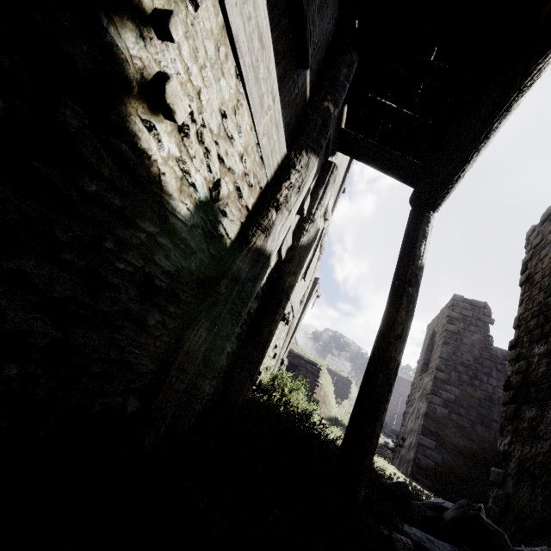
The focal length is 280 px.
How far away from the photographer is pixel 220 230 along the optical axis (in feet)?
7.52

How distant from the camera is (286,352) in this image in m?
10.4

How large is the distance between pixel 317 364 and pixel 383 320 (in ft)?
51.1

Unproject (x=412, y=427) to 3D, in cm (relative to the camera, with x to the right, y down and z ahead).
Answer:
(777, 860, 1559)

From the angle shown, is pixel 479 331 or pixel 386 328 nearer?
pixel 386 328

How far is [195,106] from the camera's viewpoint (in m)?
1.58

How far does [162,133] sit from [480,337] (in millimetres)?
18853

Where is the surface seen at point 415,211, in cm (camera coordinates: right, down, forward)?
(247, -113, 487)

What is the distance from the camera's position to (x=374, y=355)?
4.12 metres

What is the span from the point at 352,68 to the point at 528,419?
8.65 m

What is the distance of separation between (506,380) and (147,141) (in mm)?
10912

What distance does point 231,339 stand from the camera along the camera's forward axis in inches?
102

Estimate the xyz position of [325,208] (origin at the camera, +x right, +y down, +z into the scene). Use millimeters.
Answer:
(945, -1274, 5262)

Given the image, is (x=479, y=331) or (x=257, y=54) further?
(x=479, y=331)

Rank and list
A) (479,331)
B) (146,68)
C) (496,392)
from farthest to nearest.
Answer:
(479,331), (496,392), (146,68)

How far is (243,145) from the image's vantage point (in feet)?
7.04

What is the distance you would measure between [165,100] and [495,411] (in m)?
18.5

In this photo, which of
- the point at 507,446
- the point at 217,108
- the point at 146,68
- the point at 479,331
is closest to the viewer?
the point at 146,68

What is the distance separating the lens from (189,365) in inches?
88.8

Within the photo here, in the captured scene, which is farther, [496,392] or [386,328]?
[496,392]

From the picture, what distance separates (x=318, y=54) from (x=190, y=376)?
3.56m

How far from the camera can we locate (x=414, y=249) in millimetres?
4562

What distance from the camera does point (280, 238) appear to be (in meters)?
2.86
